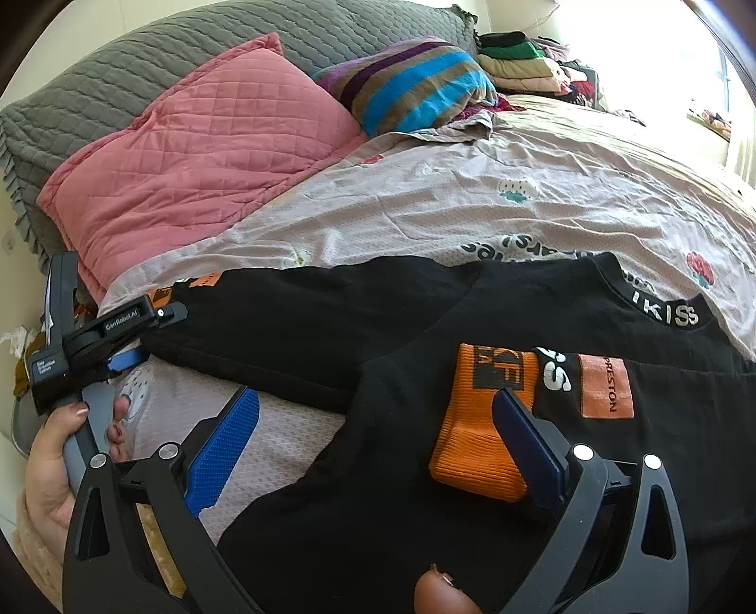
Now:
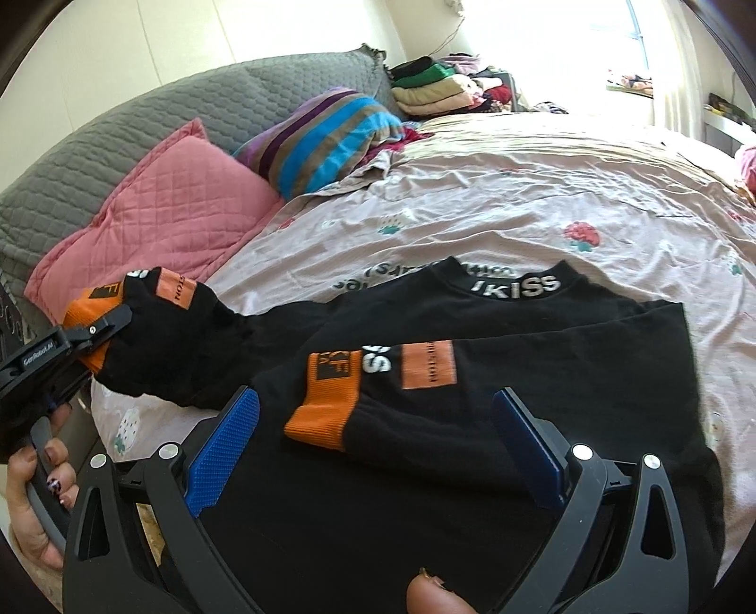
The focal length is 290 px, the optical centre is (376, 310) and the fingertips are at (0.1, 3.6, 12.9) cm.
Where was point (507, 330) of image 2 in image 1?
[664, 360]
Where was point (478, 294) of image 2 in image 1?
[639, 308]
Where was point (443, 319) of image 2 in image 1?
[606, 329]
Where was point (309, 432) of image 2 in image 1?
[473, 477]
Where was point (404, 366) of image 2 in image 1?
[584, 386]
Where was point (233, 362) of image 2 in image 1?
[314, 329]
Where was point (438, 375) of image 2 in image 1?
[617, 404]
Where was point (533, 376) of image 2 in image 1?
[685, 419]
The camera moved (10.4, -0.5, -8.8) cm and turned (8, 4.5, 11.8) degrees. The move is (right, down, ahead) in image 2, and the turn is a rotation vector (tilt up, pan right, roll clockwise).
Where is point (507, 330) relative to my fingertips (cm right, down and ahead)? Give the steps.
Match in image 1: (664, 360)
Lens distortion: too large to triangulate
Depth ≈ 23.7 cm
Right of the camera ≈ 11.6 cm
Down from the camera ≈ 1.8 cm
From the fingertips = (right, down, depth) − fingertips = (11.6, 1.8, 23.7) − (0.1, 3.6, 12.9) = (11.5, -1.8, 10.8) cm
Between the fingers? no
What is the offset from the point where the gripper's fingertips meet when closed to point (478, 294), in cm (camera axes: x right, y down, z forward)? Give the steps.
Match in image 1: (639, 308)
Lens distortion: too large to triangulate
Depth ≈ 27.7 cm
Right of the camera ≈ 10.3 cm
Down from the camera ≈ -1.6 cm
From the fingertips = (right, down, depth) − fingertips = (10.3, -1.6, 27.7) − (0.1, 3.6, 12.9) = (10.2, -5.2, 14.8) cm
Between the fingers? no
